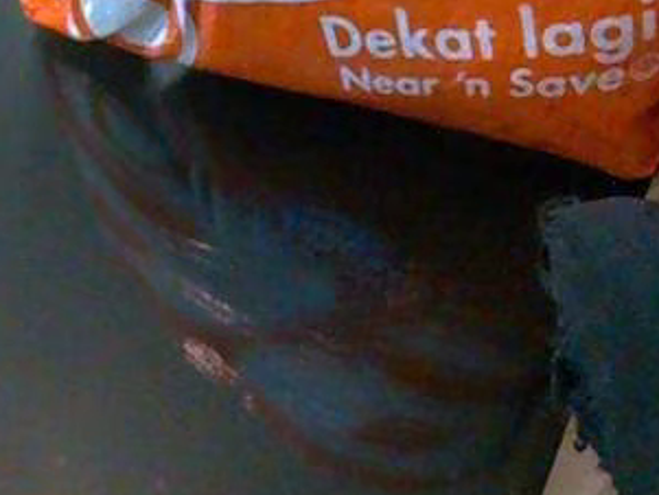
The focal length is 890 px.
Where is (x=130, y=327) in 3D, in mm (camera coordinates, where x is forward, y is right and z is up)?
(305, -69, -28)

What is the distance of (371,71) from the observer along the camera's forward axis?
0.310 meters

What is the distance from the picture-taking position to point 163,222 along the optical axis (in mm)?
330

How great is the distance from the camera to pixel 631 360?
0.093 metres

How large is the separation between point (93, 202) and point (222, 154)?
0.178 feet

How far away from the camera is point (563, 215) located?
101 mm

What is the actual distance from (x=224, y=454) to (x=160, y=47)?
161 mm

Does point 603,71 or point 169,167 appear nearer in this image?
point 603,71

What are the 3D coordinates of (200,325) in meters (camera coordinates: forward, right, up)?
(0.306, -0.045, -0.026)

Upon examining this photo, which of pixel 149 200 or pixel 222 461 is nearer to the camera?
pixel 222 461

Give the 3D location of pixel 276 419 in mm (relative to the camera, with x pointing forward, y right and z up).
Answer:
(288, -17, -53)

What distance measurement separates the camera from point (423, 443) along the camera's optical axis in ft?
0.931

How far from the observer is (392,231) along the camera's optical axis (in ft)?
1.068

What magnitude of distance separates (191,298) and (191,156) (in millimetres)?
65

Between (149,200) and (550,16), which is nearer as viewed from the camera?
(550,16)

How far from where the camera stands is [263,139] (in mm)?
353

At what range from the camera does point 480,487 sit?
0.906ft

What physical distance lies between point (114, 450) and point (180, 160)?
0.119 m

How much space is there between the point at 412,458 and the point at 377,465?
0.011 metres

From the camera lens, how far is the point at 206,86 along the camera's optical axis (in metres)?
0.371

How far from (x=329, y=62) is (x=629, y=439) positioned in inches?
9.25
